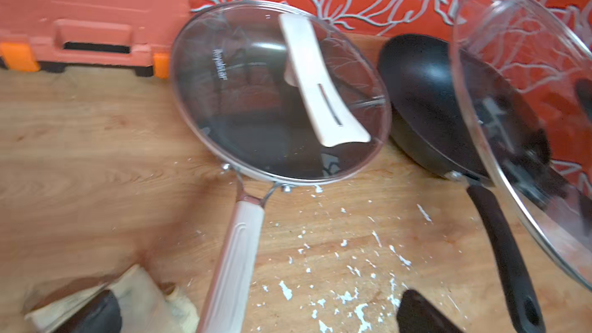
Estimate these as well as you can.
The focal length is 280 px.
If the camera swivels sideways, in which direction, left or right, does the crumpled beige cloth at (150, 318) get centred before it is lost? Answer: left
To tow the crumpled beige cloth at (150, 318) closer to the centre of the photo, which side of it should the rope be tied to, left or right? Answer: right
